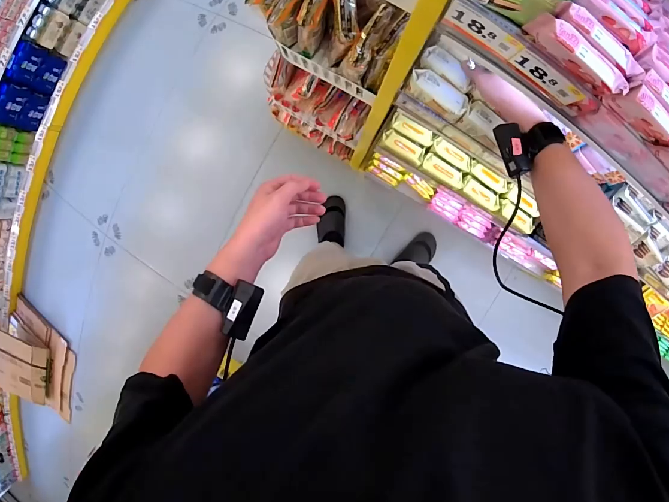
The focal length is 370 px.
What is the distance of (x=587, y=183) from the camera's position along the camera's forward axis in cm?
35.9

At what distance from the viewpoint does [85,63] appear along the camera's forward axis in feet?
4.723

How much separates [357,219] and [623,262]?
128.0cm

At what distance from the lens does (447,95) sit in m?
0.521

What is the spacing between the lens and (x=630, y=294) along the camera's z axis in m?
0.274

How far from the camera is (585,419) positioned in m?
0.186

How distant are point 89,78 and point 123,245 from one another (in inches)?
37.53

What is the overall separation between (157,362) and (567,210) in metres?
0.526

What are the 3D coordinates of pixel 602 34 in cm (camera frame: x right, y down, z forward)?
(25.8, -21.3, 24.3)

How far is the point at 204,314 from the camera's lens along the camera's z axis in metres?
0.427

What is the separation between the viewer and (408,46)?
0.436 meters

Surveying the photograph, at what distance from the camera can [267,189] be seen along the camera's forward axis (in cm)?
50.4

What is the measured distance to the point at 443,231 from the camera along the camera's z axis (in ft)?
5.096

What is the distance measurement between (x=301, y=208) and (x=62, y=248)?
1.956 m

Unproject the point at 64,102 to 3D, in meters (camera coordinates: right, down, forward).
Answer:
(-1.476, -0.729, 1.444)

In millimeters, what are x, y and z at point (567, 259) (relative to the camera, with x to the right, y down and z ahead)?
(271, 14, 370)

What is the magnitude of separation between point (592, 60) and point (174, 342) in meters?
0.550
